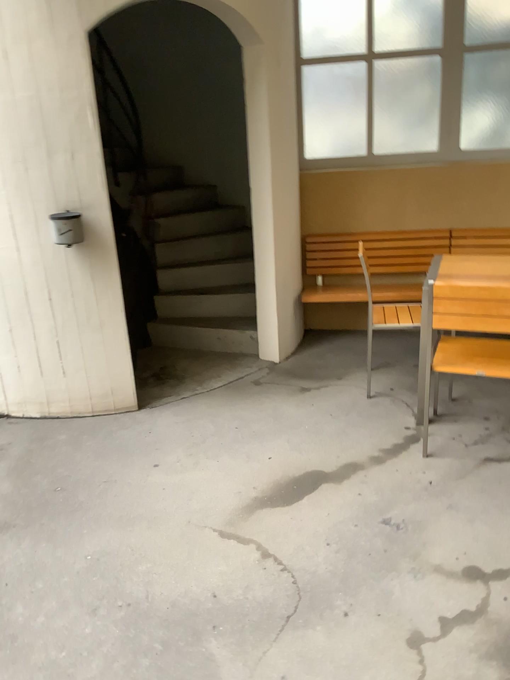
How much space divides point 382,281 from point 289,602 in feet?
9.35

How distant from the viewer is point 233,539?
84.3 inches

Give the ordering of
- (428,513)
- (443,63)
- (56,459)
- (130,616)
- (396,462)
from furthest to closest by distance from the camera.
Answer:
(443,63) > (56,459) > (396,462) > (428,513) > (130,616)

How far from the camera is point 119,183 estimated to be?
4.23 metres

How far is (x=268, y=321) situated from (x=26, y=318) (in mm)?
1550

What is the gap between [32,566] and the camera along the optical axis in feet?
6.78

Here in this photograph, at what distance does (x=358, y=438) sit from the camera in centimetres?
281

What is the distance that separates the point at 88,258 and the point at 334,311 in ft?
7.13

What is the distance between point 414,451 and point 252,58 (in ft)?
7.92

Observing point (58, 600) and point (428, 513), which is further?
point (428, 513)

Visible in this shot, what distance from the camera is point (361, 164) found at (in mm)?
4207

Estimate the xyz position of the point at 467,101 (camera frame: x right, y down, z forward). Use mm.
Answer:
(1524, -1651, 4023)

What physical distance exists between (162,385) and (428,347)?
171 cm

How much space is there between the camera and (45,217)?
2.89m

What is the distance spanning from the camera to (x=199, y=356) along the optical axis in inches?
162

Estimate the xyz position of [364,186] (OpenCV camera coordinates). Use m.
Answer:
(0.82, -1.10, 4.22)

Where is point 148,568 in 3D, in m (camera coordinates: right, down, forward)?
(-0.37, 0.84, 2.01)

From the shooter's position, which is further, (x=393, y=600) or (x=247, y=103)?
(x=247, y=103)

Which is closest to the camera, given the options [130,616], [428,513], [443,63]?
[130,616]

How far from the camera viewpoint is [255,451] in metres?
2.76

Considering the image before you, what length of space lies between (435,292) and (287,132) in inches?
81.4

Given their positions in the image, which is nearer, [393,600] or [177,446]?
[393,600]

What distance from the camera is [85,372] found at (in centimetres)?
319
